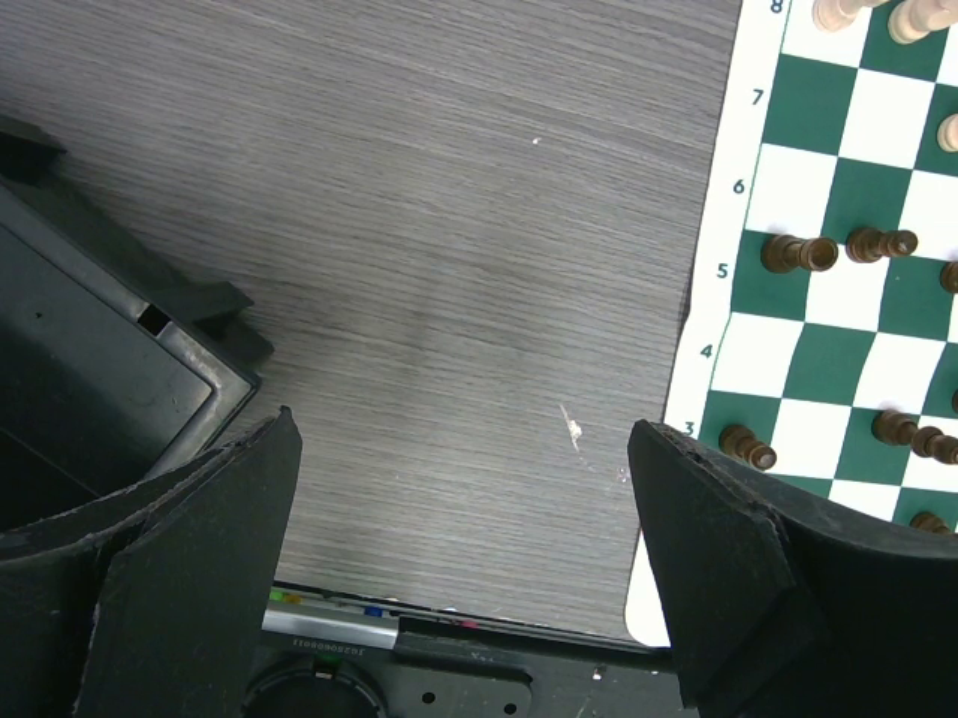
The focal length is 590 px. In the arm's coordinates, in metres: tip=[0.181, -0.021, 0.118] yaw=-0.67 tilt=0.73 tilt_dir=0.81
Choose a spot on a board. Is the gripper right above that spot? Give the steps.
Board: pixel (797, 355)
Spot straight below the gripper: (447, 365)
Offset right in the image ≈ 0.161 m
Offset up in the image ≈ 0.004 m
Image right, in the arm's axes = (cos(yaw), sin(yaw)) = (cos(-0.67), sin(-0.67)) = (0.784, -0.621)
Image up, in the arm's axes = (-sin(yaw), cos(yaw)) = (0.621, 0.784)
Move = offset right · image right + offset up · image up = 0.161 · (0.784, -0.621) + 0.004 · (0.621, 0.784) = (0.129, -0.097) m
New position = tip + move = (0.181, -0.021) + (0.129, -0.097) = (0.310, -0.118) m
Distance to move = √(0.129² + (-0.097)²) = 0.161 m
Lined up (within 0.02 m)? 0.161 ≥ 0.02, so no
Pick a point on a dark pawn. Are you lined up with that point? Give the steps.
Dark pawn: pixel (865, 246)
Spot straight below the gripper: (447, 365)
Offset right in the image ≈ 0.182 m
Offset up in the image ≈ 0.054 m
Image right, in the arm's axes = (cos(yaw), sin(yaw)) = (cos(-0.67), sin(-0.67)) = (0.784, -0.621)
Image up, in the arm's axes = (-sin(yaw), cos(yaw)) = (0.621, 0.784)
Move = offset right · image right + offset up · image up = 0.182 · (0.784, -0.621) + 0.054 · (0.621, 0.784) = (0.176, -0.071) m
New position = tip + move = (0.181, -0.021) + (0.176, -0.071) = (0.357, -0.092) m
Distance to move = √(0.176² + (-0.071)²) = 0.190 m
Lined up (within 0.02 m)? 0.190 ≥ 0.02, so no
